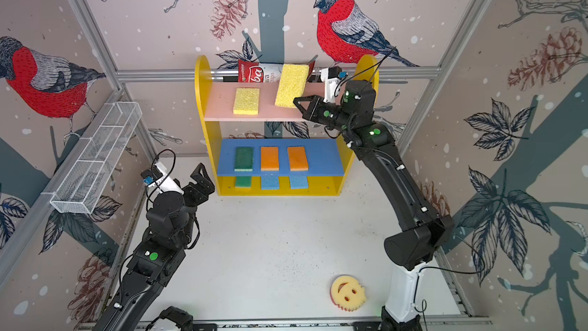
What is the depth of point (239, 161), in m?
0.99
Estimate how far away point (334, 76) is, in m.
0.65
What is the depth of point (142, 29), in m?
0.85
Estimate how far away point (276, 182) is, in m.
1.09
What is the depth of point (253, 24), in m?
0.85
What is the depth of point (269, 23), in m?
0.85
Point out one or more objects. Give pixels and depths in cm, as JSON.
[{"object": "dark green sponge", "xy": [243, 157], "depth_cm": 100.6}, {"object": "pale yellow sponge", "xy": [269, 154], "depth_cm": 101.8}, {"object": "orange sponge", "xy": [298, 159], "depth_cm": 99.2}, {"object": "white wire mesh basket", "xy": [107, 143], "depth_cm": 84.4}]
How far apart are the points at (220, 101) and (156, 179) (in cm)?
39.1
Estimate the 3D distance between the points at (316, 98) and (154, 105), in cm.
74.2
